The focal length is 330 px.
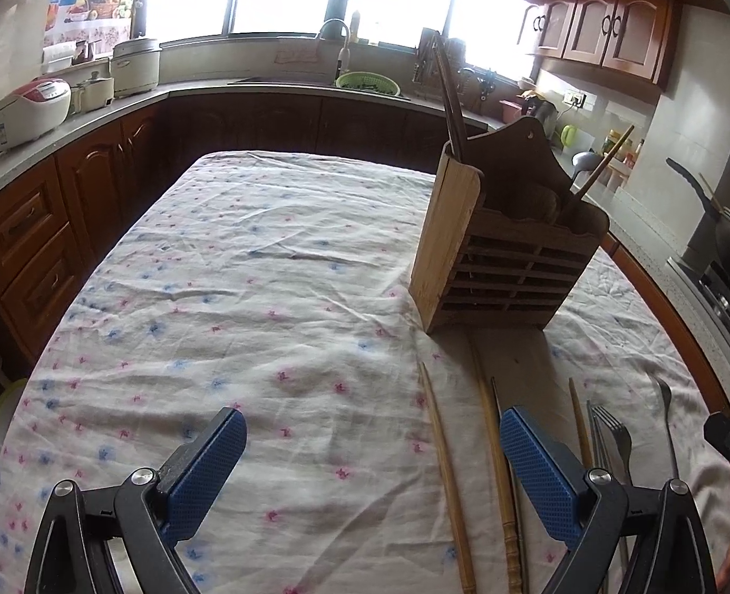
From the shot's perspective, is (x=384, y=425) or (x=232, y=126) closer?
(x=384, y=425)

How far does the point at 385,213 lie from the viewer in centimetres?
42.0

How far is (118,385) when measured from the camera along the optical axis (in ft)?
0.58

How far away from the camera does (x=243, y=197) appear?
0.40 metres

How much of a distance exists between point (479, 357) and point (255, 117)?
1366 mm

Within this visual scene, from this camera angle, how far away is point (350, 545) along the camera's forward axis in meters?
0.14

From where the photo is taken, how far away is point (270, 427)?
0.18 m

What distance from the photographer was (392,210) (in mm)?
432

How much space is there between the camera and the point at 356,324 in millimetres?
263

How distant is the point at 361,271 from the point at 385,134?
117.8cm

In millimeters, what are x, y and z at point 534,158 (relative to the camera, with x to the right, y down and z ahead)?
(146, -123, 238)

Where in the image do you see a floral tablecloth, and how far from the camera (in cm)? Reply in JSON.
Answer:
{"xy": [260, 298], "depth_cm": 26.6}

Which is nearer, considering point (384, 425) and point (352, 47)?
point (384, 425)

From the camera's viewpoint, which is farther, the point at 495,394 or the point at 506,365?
the point at 506,365

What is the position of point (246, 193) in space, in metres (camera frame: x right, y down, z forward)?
(-0.160, -0.141, 0.406)

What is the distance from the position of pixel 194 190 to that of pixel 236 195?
0.236 feet

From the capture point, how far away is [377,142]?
1.30 metres

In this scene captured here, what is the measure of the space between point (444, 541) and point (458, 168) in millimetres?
241
